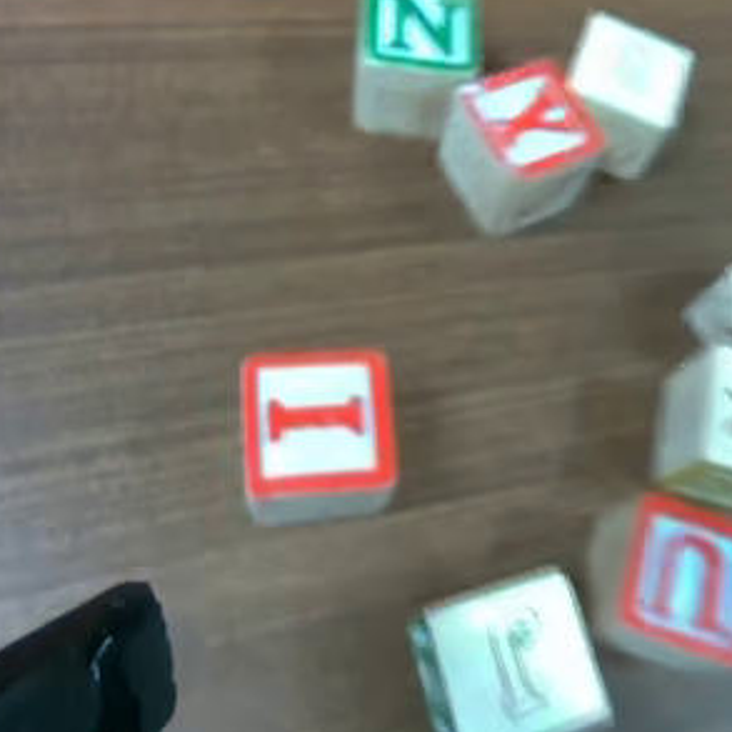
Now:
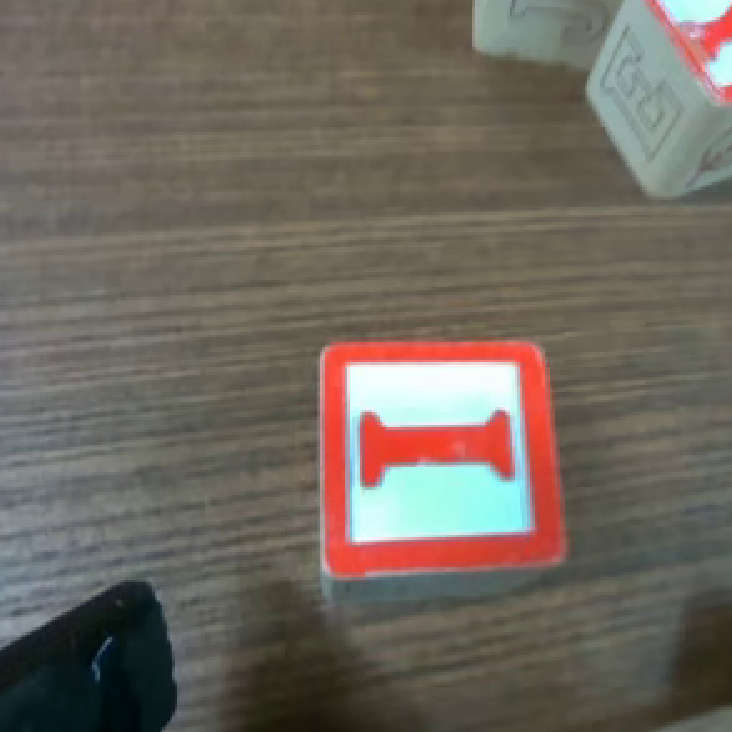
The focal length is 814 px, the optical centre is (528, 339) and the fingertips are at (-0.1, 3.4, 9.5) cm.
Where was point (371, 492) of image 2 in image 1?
[276, 448]
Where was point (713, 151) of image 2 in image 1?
[524, 204]
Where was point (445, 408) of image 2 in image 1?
[322, 394]
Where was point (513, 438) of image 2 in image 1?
[365, 412]
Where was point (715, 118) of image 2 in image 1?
[517, 187]
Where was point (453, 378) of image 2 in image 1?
[327, 375]
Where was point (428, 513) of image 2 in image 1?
[311, 460]
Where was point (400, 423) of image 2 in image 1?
[294, 405]
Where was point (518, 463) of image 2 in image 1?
[368, 427]
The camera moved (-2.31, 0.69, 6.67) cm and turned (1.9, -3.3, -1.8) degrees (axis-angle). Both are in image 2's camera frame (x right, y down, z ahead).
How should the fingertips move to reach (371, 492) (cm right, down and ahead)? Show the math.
Same point in image 1: (276, 448)
Lens distortion: small
With the camera's turn undone = (276, 448) rotated by (-1.9, 3.3, 1.8) degrees = (322, 466)
Shift in x = 322 - 371 = -49 px
Pixels from centre = 322 - 528 = -206 px
Depth = (focal length * move right - pixels from centre * move ahead) / shift = (814 * (-2.31) - (-206) * 6.67) / (-49) = (-1880.34 - (-1374.02)) / (-49) = -506.32 / (-49) = 10.3 cm
Right of the camera = (x - centre x) * depth / focal length = (371 - 528) * 10.3 / 814 = -2.0 cm
Down from the camera = (y - centre y) * depth / focal length = (492 - 339) * 10.3 / 814 = 1.9 cm
Offset = (right, down, depth) - fingertips = (-2.0, 1.9, 10.3) - (-0.1, 3.4, 9.5) = (-1.9, -1.5, 0.8) cm
Would the fingertips close on that exact spot? maybe
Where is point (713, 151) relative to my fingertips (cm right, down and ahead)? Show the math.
Same point in image 1: (524, 204)
Lens distortion: small
With the camera's turn undone = (524, 204) rotated by (-1.9, 3.3, 1.8) degrees = (575, 232)
Shift in x = 575 - 713 = -138 px
Pixels from centre = 575 - 528 = 47 px
Depth = (focal length * move right - pixels from centre * move ahead) / shift = (814 * (-2.31) - 47 * 6.67) / (-138) = (-1880.34 - 313.49) / (-138) = -2193.83 / (-138) = 15.9 cm
Right of the camera = (x - centre x) * depth / focal length = (713 - 528) * 15.9 / 814 = 3.6 cm
Down from the camera = (y - centre y) * depth / focal length = (151 - 339) * 15.9 / 814 = -3.7 cm
Offset = (right, down, depth) - fingertips = (3.6, -3.7, 15.9) - (-0.1, 3.4, 9.5) = (3.7, -7.1, 6.4) cm
Would the fingertips close on that exact spot? no
